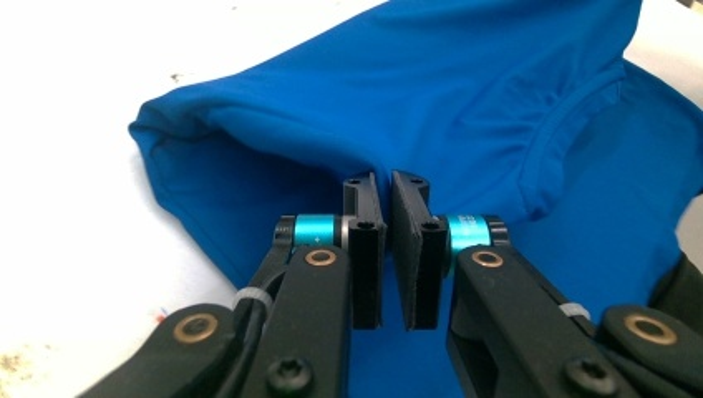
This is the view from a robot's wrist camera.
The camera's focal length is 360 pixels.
Query: What distance is there between the blue cloth located at (390, 106) and the spot at pixel (136, 141)? Answer in a sentence.
Result: The distance from the blue cloth located at (390, 106) to the spot at pixel (136, 141) is 123 mm.
Query: What distance is there between the spot at pixel (400, 231) and the spot at pixel (126, 247)? Answer in a sentence.
Result: The distance from the spot at pixel (400, 231) to the spot at pixel (126, 247) is 121 mm.
Query: What distance is there between the spot at pixel (292, 305) and the spot at pixel (186, 246)? Answer in a sentence.
Result: The distance from the spot at pixel (292, 305) to the spot at pixel (186, 246) is 114 mm.
